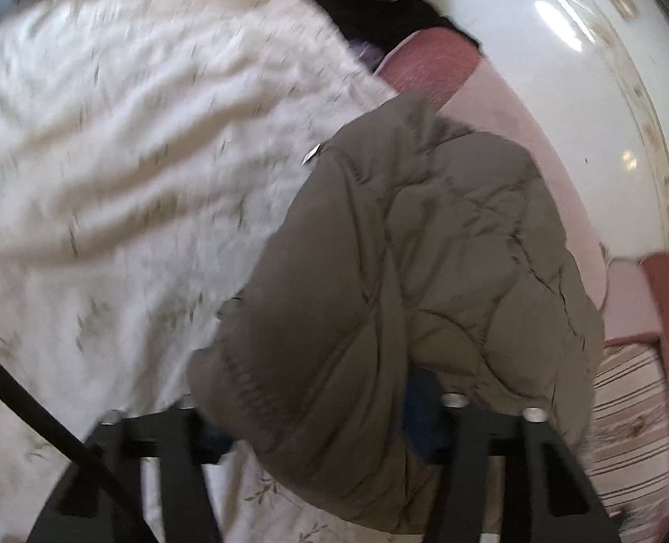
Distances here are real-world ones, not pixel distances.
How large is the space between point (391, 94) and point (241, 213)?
0.295 m

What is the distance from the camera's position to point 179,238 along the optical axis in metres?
0.140

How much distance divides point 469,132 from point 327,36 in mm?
241

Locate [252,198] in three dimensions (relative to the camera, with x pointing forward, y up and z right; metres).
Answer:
(0.182, 0.049, -0.055)

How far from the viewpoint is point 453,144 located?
7.67 inches

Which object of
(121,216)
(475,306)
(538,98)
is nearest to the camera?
(121,216)

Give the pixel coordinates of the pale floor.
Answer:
(604, 76)

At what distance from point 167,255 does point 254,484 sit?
0.137m

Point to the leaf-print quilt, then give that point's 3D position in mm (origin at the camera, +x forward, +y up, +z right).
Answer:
(92, 169), at (110, 58, -136)

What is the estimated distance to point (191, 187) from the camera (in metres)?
0.153

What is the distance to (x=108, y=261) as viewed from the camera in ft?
0.356

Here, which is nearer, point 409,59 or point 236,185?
point 236,185

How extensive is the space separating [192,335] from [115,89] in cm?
19.5

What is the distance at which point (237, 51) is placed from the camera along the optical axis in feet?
0.706

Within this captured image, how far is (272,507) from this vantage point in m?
0.123

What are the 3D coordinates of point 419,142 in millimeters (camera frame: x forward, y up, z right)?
(186, 93, 63)

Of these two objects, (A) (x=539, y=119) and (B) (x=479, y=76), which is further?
(A) (x=539, y=119)

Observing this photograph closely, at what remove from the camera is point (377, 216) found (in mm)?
154

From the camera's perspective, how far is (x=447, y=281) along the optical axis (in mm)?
158
